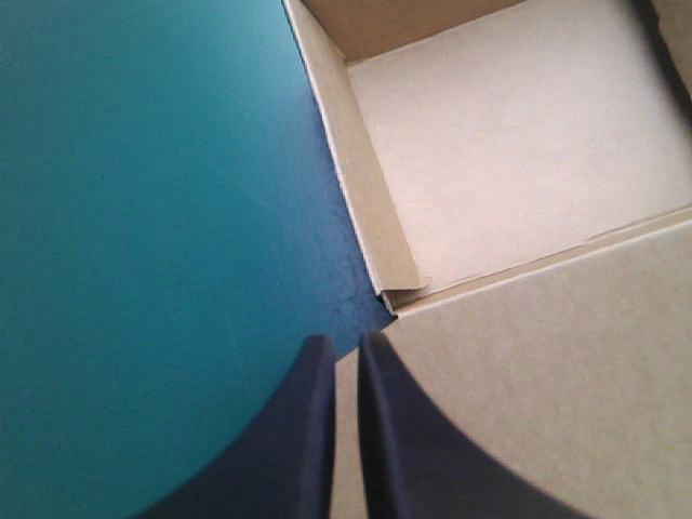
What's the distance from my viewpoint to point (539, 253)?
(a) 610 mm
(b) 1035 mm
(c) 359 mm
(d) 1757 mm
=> (c) 359 mm
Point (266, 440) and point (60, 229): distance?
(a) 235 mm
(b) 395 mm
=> (b) 395 mm
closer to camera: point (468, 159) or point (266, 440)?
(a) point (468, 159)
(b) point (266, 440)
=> (b) point (266, 440)
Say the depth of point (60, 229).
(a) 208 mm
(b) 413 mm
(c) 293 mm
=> (b) 413 mm
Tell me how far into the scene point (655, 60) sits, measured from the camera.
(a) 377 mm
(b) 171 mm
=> (a) 377 mm
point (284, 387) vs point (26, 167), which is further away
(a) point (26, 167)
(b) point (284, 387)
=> (a) point (26, 167)
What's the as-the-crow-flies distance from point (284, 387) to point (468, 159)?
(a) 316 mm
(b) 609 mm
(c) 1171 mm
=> (a) 316 mm
